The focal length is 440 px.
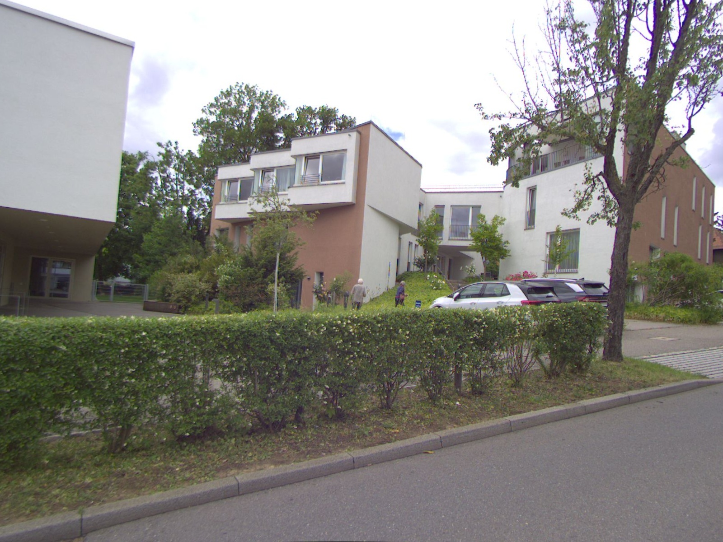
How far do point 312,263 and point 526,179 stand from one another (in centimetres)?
1463

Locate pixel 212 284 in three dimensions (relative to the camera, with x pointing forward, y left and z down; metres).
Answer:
(23.01, 7.86, 0.69)

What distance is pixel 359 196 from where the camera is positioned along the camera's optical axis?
2243cm

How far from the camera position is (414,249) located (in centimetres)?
3491

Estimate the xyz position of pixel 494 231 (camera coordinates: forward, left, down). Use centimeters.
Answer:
(3384, -989, -282)

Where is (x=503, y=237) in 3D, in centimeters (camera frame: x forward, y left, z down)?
(2880, -900, -206)

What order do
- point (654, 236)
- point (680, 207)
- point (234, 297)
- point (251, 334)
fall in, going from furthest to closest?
point (680, 207) > point (654, 236) > point (234, 297) > point (251, 334)

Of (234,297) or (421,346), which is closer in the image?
(421,346)

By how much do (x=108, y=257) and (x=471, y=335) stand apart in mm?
45613

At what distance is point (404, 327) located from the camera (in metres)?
5.14

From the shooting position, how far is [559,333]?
6.78 m

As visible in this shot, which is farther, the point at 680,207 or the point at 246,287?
the point at 680,207

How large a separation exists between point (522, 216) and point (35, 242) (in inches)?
1114

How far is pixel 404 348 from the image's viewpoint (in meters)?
5.12

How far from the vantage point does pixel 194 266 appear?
918 inches

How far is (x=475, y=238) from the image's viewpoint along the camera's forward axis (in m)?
30.0

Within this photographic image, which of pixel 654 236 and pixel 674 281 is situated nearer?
pixel 674 281

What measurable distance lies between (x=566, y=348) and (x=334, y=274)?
1421 cm

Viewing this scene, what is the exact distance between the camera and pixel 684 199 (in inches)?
1307

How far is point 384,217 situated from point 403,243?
24.5 ft

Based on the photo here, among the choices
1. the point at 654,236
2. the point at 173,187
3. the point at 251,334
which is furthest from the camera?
the point at 173,187

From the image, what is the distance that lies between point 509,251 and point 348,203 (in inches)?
482

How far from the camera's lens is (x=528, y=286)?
41.3 ft
